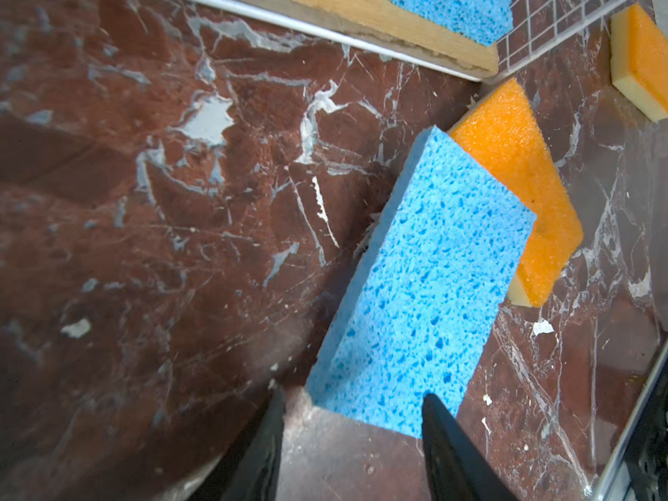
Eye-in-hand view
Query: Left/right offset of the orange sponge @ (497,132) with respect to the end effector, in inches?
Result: Approximately 3.4 inches right.
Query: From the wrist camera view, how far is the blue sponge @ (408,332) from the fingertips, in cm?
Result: About 4.2 centimeters from the blue sponge @ (408,332).
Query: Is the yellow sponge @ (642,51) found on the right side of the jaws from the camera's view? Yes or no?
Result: Yes.
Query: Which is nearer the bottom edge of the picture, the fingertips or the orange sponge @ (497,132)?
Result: The fingertips are nearer the bottom of the picture than the orange sponge @ (497,132).
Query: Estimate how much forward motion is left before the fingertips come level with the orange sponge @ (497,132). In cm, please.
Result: The orange sponge @ (497,132): 11.0 centimeters.
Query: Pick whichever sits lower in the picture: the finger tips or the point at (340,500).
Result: In the picture, the point at (340,500) appears lower than the finger tips.
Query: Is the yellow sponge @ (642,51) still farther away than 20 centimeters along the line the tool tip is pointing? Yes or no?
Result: Yes.
